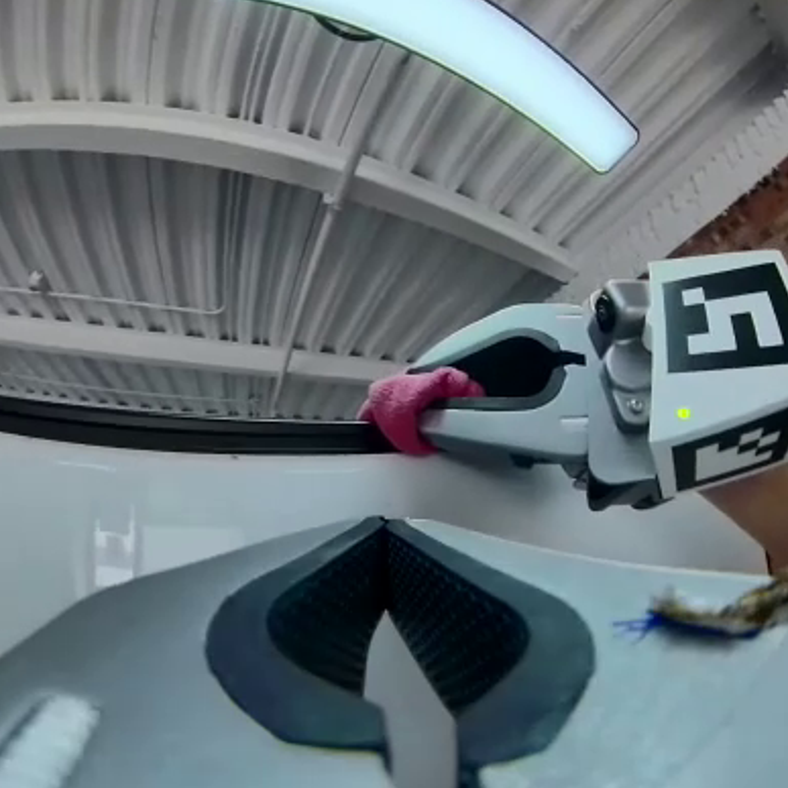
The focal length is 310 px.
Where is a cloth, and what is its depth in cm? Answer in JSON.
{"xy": [416, 404], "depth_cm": 16.8}
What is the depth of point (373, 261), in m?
1.65
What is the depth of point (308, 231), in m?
1.40
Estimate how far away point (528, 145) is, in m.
1.12
